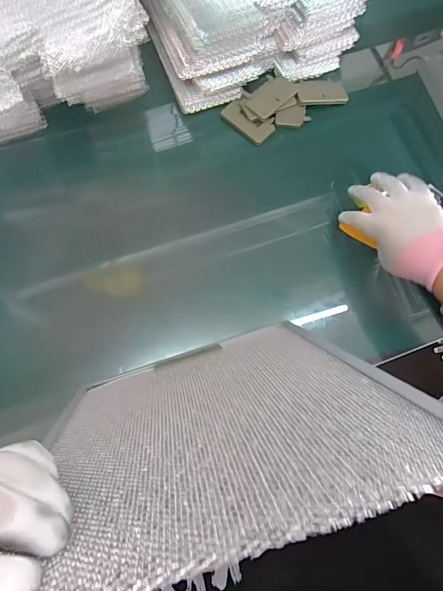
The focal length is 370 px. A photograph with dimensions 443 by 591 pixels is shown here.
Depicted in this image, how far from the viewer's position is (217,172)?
33.51 inches

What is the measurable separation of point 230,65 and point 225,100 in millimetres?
53

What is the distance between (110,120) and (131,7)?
265 mm

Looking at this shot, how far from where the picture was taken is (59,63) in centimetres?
42.3

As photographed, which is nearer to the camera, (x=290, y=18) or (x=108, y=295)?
(x=290, y=18)

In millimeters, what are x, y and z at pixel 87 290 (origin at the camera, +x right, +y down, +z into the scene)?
(-332, -13, 917)

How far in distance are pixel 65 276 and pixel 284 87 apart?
62.8cm

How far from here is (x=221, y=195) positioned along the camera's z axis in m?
0.886

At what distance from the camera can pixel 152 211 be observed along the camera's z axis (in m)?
0.823

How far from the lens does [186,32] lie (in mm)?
515

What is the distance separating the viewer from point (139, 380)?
0.423 meters

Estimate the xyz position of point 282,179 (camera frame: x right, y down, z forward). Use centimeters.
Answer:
(14.3, -27.2, 87.1)

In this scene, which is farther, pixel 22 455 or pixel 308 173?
pixel 308 173

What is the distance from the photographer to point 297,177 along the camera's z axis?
2.832 feet

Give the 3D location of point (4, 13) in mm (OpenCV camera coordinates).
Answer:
(-249, -324, 425)

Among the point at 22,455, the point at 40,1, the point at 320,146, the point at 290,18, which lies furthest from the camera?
the point at 320,146

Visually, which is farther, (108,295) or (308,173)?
(108,295)

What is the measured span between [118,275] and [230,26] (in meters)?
0.621

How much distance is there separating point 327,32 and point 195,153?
32.6cm

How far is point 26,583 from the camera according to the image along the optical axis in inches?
6.06

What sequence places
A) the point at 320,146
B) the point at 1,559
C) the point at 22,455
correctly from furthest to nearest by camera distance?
1. the point at 320,146
2. the point at 22,455
3. the point at 1,559

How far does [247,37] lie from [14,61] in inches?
12.01

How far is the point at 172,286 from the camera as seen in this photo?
0.970 metres
